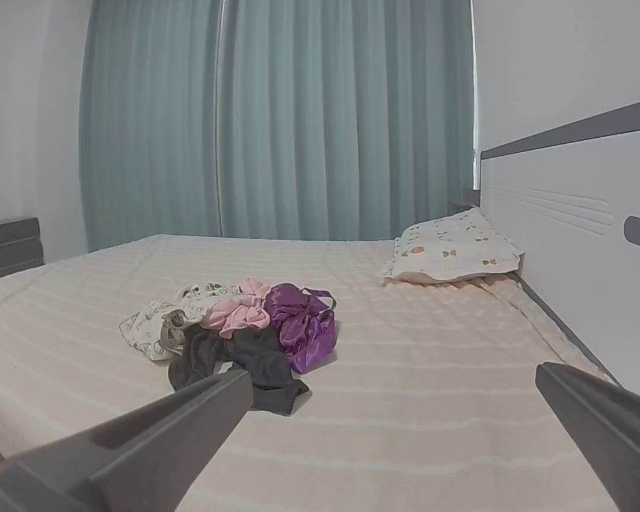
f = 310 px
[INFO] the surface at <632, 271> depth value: 30.8cm
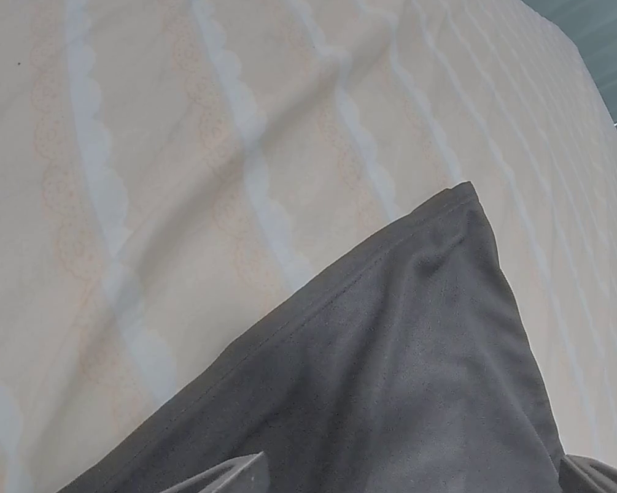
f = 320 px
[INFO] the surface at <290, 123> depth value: 18.4cm
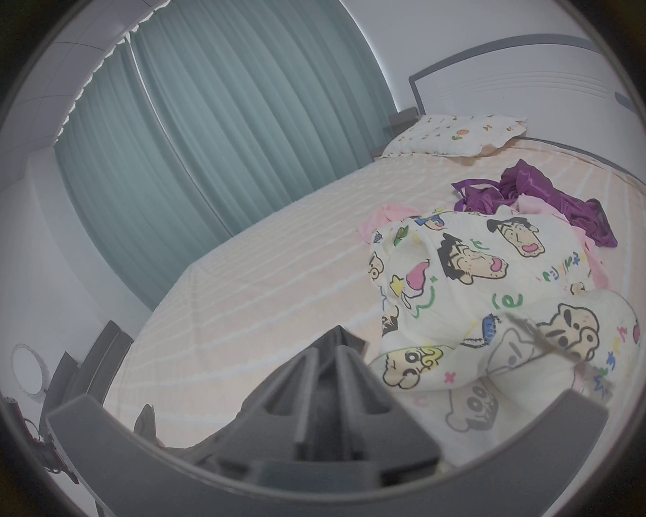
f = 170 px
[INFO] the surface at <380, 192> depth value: 52.4cm
